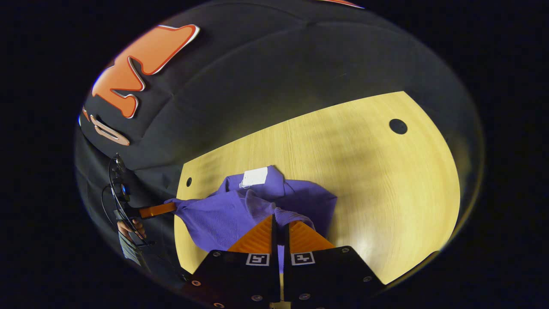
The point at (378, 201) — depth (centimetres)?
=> Estimated at 20.6 cm.
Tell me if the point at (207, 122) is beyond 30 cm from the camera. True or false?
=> true
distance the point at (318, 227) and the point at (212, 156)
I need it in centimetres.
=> Close to 50.3 cm.
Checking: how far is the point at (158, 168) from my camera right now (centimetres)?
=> Depth: 62.3 cm.
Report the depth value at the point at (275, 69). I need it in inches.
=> The camera is 8.9 in from the point at (275, 69).
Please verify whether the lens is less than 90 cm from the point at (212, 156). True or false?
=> true
